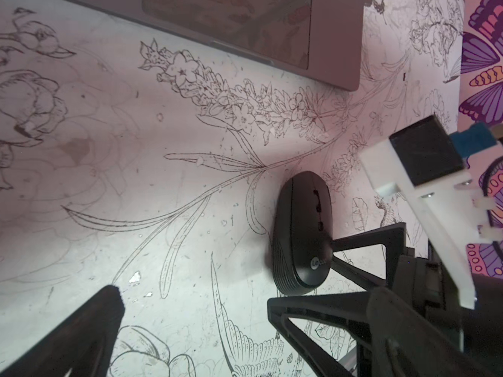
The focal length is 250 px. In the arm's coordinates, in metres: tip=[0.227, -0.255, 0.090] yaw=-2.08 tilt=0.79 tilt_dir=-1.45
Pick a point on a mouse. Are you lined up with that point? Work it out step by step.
Mouse: at (302, 234)
Where the gripper would land if lowered vertically: (165, 240)
Offset right in the picture ≈ 0.098 m
Offset up in the picture ≈ -0.009 m, after correcting for the viewing angle (in raw pixels, the point is above the landing spot)
Picture right, in the arm's axes = (cos(yaw), sin(yaw)) = (cos(-2.08), sin(-2.08)) = (-0.487, -0.873)
Picture up, in the arm's axes = (-sin(yaw), cos(yaw)) = (0.873, -0.487)
Move = offset right × picture right + offset up × picture up = 0.098 × (-0.487, -0.873) + (-0.009) × (0.873, -0.487) = (-0.056, -0.081) m
Target = tip + move = (0.227, -0.255) + (-0.056, -0.081) = (0.171, -0.336) m
Length of the move = √((-0.056)² + (-0.081)²) = 0.098 m
Lined up (within 0.02 m)? 0.098 ≥ 0.02, so no
